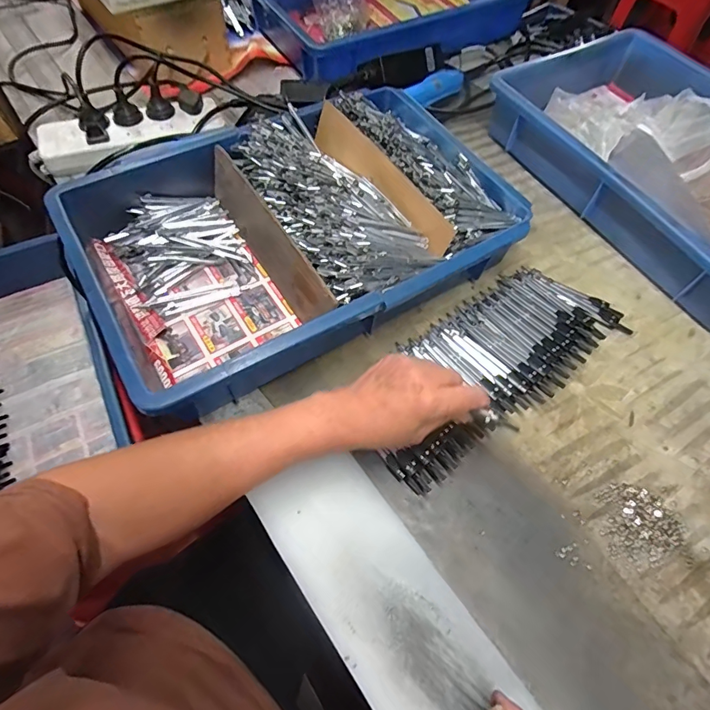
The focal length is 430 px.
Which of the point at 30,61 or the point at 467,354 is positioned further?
the point at 30,61

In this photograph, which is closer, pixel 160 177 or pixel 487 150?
pixel 160 177

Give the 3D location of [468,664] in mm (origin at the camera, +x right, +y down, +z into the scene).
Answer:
(81, 221, 308)

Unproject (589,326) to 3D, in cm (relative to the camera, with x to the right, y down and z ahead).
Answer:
(24.1, -3.0, 44.2)

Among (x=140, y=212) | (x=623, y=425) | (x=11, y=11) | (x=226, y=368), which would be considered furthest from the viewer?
(x=11, y=11)

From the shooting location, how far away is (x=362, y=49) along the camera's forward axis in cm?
62.7

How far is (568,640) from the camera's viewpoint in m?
0.329

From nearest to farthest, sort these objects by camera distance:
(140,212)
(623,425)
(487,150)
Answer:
(623,425) → (140,212) → (487,150)

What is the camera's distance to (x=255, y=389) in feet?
1.357

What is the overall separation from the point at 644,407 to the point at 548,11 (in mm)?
1030

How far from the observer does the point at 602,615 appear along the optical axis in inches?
13.34

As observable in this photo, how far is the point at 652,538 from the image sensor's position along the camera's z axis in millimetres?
364

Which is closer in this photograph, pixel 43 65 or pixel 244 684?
pixel 244 684

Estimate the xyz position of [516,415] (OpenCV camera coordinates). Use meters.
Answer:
(0.156, 0.059, 0.416)

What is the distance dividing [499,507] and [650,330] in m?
0.276

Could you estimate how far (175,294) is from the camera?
458 mm

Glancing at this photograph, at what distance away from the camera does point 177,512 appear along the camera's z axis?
29.0 cm

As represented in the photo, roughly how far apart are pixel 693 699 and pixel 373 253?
0.424 metres

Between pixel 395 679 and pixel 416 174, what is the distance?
44.8 centimetres

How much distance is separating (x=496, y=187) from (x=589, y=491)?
326 millimetres

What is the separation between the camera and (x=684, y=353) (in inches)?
18.28

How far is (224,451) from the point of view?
0.303m

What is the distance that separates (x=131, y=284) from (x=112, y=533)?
0.280 m
